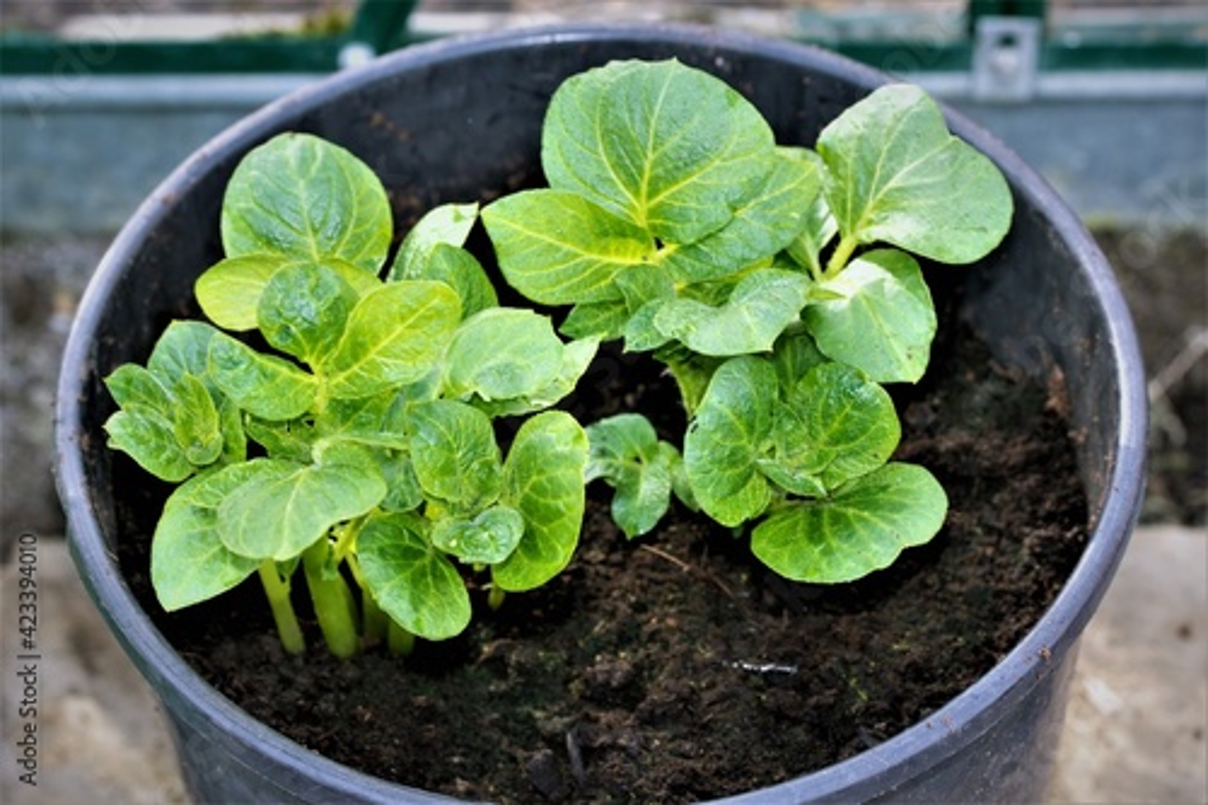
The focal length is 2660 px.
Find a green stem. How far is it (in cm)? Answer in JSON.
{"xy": [332, 603], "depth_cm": 78.1}
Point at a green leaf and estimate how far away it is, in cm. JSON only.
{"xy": [655, 146], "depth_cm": 76.3}
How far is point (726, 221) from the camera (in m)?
0.767
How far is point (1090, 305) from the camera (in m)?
0.782
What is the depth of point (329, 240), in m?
0.777
